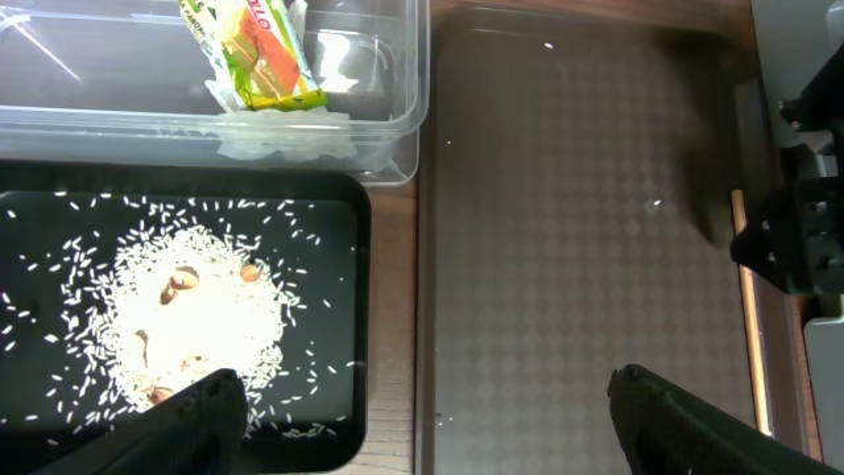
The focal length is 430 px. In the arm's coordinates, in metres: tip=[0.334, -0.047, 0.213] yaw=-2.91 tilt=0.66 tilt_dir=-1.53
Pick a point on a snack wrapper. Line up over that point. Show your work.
Snack wrapper: at (241, 28)
Where the gripper would land: (378, 341)
Offset right in the image ~ -0.090 m
Offset up in the image ~ 0.183 m
Image right, in the arm's axes = (cos(yaw), sin(yaw)) = (cos(-2.91), sin(-2.91)) = (-0.973, -0.230)
Image up, in the arm's axes = (-sin(yaw), cos(yaw)) = (0.230, -0.973)
Move = offset right * image right + offset up * image up = -0.090 * (-0.973, -0.230) + 0.183 * (0.230, -0.973) = (0.130, -0.157) m
New position = tip + move = (0.334, -0.047) + (0.130, -0.157) = (0.464, -0.204) m
Distance to move = sqrt(0.130**2 + (-0.157)**2) = 0.204 m
Already lined up (within 0.02 m)? 0.204 >= 0.02, so no
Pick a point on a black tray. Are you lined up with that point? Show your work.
Black tray: at (48, 222)
Where the gripper would land: (378, 341)
Offset right in the image ~ -0.230 m
Offset up in the image ~ 0.078 m
Image right, in the arm's axes = (cos(yaw), sin(yaw)) = (cos(-2.91), sin(-2.91)) = (-0.973, -0.230)
Image up, in the arm's axes = (-sin(yaw), cos(yaw)) = (0.230, -0.973)
Move = offset right * image right + offset up * image up = -0.230 * (-0.973, -0.230) + 0.078 * (0.230, -0.973) = (0.242, -0.023) m
New position = tip + move = (0.334, -0.047) + (0.242, -0.023) = (0.576, -0.070) m
Distance to move = sqrt(0.242**2 + (-0.023)**2) = 0.243 m
Lined up (within 0.02 m)? 0.243 >= 0.02, so no
